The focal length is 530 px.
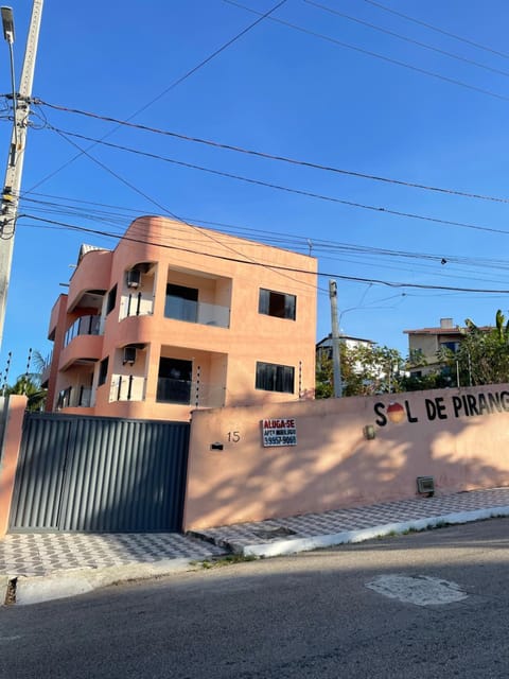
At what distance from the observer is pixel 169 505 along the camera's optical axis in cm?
1037

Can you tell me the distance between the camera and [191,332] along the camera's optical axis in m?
21.4

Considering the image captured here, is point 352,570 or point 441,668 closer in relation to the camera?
point 441,668

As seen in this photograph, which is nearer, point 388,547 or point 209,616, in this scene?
point 209,616

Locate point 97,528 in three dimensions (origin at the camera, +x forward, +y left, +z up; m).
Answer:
(9.88, 2.92, -3.51)

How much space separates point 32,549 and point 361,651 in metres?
6.37

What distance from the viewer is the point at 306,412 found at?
1153cm

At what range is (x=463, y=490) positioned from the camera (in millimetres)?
12953

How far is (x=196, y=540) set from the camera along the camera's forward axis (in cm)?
955

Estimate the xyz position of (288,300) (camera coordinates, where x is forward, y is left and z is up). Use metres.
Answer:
(24.27, -1.57, 1.76)

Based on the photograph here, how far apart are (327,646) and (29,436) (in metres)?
7.36

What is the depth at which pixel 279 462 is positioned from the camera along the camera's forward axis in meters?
11.1

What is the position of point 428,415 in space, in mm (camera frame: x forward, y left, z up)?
(12805, -4194, -1823)

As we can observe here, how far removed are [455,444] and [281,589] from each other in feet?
27.2

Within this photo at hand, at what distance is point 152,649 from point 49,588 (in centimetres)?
308

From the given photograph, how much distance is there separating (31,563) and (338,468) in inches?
253

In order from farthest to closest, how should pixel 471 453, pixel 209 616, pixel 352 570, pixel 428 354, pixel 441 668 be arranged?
pixel 428 354 > pixel 471 453 > pixel 352 570 > pixel 209 616 > pixel 441 668

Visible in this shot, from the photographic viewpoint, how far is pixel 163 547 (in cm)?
895

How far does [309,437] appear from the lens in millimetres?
11430

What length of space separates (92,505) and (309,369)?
15.2 meters

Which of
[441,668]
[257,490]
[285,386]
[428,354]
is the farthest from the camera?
[428,354]

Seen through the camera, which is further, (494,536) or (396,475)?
(396,475)

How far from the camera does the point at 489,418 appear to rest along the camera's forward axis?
1364cm
